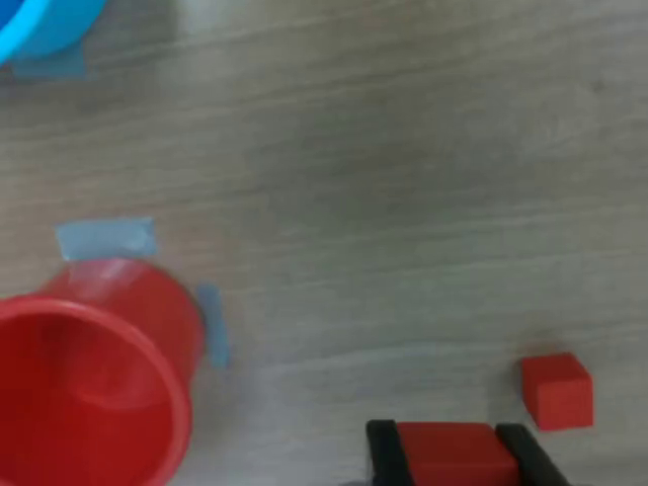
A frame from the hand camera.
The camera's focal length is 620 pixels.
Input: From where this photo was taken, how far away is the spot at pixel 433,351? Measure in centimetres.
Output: Around 30.3 cm
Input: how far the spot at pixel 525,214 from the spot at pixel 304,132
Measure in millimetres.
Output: Around 107 mm
